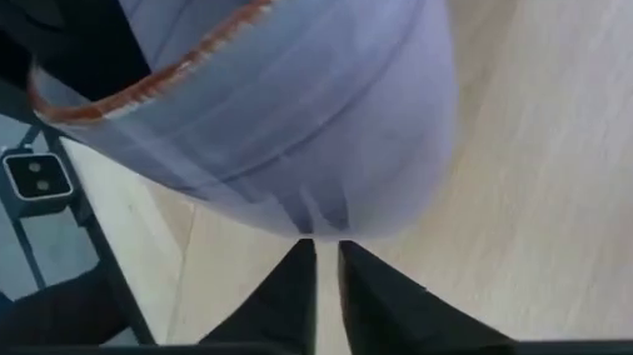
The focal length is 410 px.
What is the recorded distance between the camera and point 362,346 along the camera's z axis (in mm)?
86

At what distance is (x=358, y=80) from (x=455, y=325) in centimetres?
4.3

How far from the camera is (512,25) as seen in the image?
148 mm

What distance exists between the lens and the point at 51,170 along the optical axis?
1.074 feet

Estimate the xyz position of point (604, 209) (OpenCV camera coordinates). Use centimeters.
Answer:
(9.5, 1.1, 13.8)

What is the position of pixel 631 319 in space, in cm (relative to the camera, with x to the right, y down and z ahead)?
(10.3, 4.6, 13.6)

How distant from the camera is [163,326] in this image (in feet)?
1.00

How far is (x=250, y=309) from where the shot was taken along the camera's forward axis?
0.07 meters

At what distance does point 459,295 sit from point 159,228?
22.4cm

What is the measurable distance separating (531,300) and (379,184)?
95 mm

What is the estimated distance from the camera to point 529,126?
0.15 m

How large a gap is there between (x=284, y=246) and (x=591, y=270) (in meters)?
0.12

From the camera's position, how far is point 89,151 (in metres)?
0.34

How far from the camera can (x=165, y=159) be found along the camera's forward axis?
7.1 centimetres

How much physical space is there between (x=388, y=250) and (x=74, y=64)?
13.3cm

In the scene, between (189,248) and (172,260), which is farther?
(172,260)

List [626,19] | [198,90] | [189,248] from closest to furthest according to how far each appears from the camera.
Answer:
[198,90], [626,19], [189,248]

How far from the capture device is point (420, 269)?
16.7cm

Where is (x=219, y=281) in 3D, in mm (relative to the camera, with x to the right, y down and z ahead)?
(-53, 57, 217)

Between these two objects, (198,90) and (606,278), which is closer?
(198,90)

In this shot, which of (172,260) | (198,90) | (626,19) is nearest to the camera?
(198,90)

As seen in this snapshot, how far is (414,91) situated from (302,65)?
0.092 ft

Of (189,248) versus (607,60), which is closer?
(607,60)
